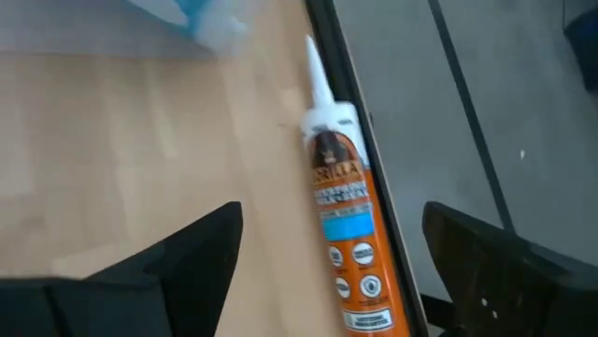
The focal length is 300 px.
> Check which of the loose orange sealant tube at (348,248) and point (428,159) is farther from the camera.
Point (428,159).
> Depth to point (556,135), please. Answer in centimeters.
About 173.1 centimeters.
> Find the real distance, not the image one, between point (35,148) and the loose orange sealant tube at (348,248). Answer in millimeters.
About 226 millimeters.
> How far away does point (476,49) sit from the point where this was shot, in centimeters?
About 160.4 centimeters.
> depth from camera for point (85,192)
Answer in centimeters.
About 20.5 centimeters.
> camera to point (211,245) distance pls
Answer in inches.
About 3.1 inches.
